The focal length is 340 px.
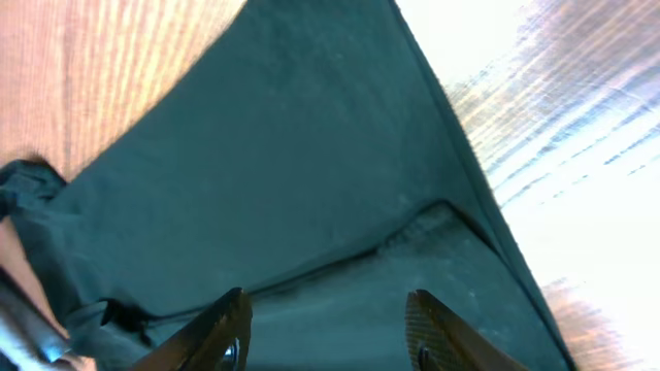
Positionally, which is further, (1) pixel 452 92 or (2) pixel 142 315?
(2) pixel 142 315

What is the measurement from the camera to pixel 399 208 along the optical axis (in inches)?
8.24

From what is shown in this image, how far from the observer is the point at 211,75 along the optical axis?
221 millimetres

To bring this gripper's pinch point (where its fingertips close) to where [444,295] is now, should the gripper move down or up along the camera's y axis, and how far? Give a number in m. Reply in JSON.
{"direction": "down", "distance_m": 0.040}

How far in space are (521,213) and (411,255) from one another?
71 mm

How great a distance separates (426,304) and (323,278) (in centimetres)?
19.1

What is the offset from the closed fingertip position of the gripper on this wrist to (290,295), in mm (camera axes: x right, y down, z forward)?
(-31, 61, 193)

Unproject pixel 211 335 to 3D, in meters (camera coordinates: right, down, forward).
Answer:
(-0.023, 0.031, 0.068)

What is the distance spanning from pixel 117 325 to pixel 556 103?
20.40 inches

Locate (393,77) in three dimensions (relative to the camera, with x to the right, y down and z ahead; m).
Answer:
(0.035, -0.056, 0.176)

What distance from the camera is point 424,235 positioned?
210mm

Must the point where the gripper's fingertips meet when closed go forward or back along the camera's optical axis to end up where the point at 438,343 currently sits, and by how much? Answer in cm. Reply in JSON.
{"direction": "back", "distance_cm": 2.4}

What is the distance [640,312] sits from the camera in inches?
7.07

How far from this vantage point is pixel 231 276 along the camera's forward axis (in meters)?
0.309

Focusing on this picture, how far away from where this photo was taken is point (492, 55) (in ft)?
0.507

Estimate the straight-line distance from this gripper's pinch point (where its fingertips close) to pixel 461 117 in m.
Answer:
0.125

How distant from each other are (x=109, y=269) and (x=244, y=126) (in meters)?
0.304

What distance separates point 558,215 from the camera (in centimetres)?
17.4

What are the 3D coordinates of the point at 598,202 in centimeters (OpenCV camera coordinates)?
(13.5, 0.9, 16.4)

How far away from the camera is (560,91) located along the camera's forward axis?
151 millimetres

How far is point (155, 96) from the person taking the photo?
248 mm

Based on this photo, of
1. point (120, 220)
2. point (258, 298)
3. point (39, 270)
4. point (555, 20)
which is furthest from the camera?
point (39, 270)

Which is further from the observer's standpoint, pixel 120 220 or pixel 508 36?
pixel 120 220

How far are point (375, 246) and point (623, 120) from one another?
0.481 ft

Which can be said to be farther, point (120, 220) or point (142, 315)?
point (142, 315)

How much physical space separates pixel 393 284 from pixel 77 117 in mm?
306

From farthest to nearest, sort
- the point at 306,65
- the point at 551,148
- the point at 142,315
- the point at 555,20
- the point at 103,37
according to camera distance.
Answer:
the point at 142,315 → the point at 103,37 → the point at 306,65 → the point at 551,148 → the point at 555,20
